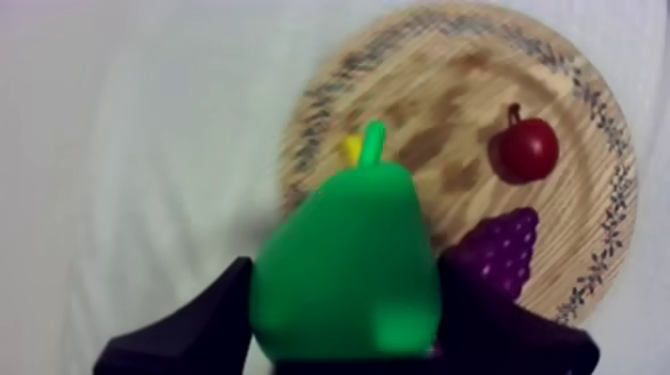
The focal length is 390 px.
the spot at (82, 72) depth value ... 0.34 metres
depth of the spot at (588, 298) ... 0.29 metres
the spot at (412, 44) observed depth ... 0.31 metres
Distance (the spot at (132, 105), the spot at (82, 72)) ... 0.07 metres
